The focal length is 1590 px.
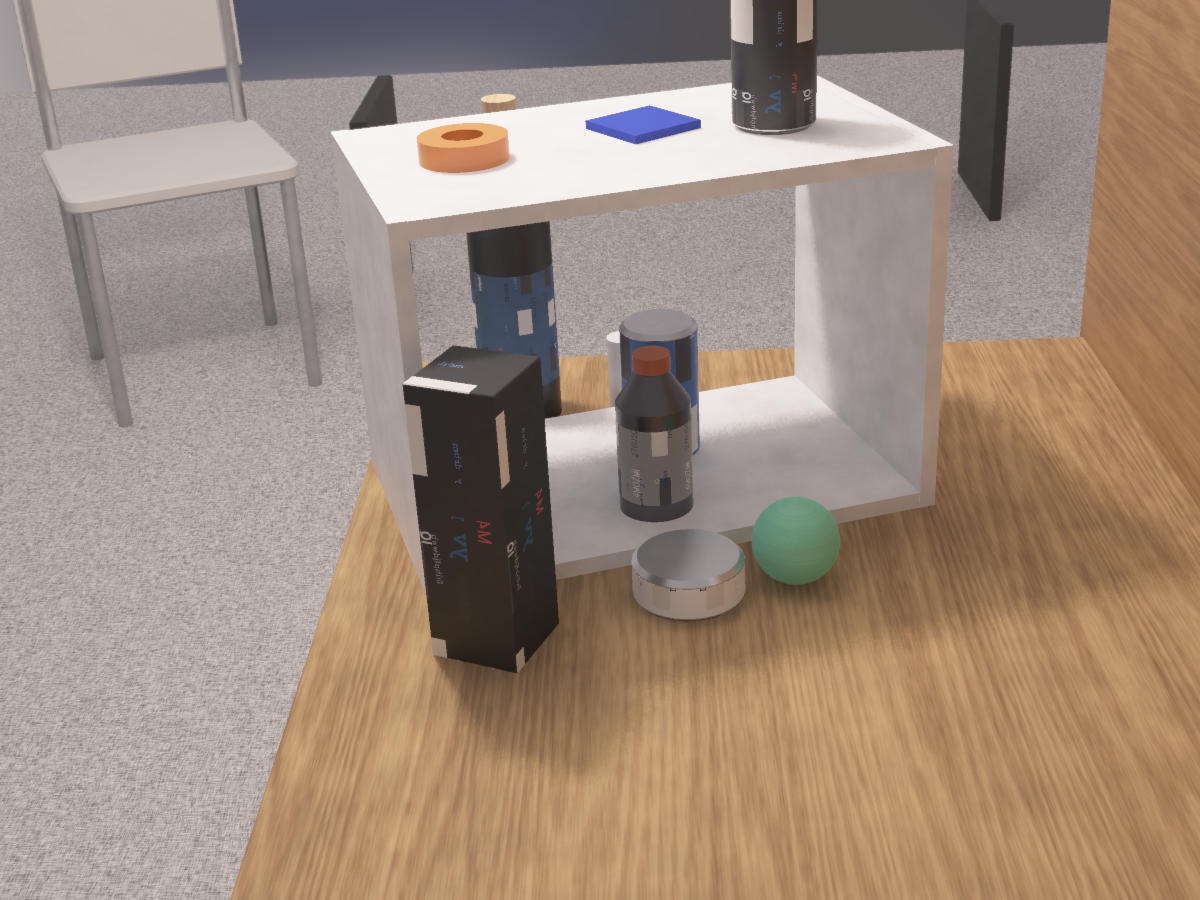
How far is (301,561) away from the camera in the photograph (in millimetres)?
2586

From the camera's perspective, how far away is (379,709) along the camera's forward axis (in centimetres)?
109.0

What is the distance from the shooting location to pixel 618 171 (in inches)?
45.60

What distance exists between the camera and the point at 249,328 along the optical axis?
11.569 feet

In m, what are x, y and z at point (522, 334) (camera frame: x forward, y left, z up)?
(1.437, 0.070, 0.105)

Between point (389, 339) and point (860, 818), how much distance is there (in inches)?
18.94

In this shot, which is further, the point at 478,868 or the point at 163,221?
the point at 163,221

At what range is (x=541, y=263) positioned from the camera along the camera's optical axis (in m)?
1.42

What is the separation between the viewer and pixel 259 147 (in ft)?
10.31

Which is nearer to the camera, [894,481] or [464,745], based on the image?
[464,745]

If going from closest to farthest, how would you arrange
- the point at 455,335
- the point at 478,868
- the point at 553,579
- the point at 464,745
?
the point at 478,868, the point at 464,745, the point at 553,579, the point at 455,335

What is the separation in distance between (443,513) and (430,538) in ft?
0.08

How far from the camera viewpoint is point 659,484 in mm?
1263

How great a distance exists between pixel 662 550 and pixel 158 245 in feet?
10.41

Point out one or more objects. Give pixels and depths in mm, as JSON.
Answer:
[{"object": "can", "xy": [688, 575], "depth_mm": 1161}, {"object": "tile", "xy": [643, 124], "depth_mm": 1245}]

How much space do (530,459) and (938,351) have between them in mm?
362

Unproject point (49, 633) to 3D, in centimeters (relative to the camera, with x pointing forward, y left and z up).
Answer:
(242.6, 84.2, -28.1)

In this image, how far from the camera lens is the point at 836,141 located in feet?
3.94
